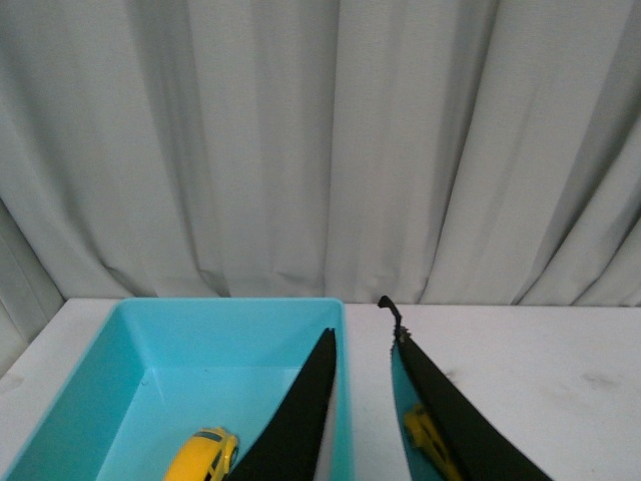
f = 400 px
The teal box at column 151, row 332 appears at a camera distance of 44 centimeters.
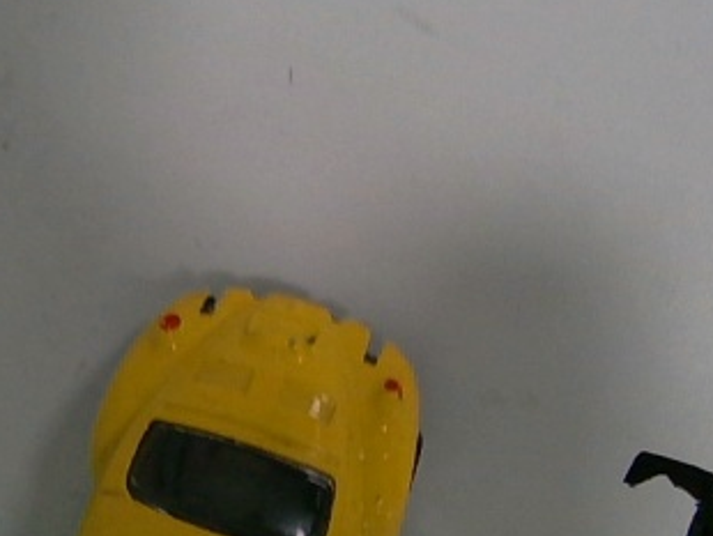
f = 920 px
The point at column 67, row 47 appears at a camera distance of 14 centimeters.
